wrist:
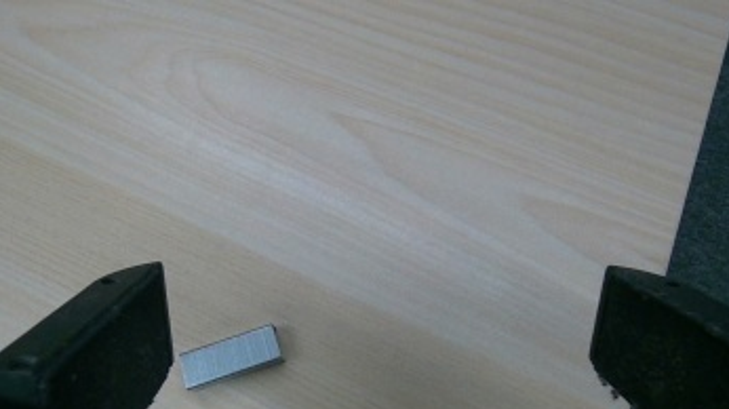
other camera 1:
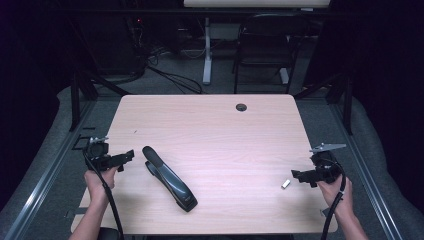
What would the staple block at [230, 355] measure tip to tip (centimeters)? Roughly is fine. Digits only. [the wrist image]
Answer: 3
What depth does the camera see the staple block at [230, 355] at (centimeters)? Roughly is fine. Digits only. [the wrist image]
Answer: 16
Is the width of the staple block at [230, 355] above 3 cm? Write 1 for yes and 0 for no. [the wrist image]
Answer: 0
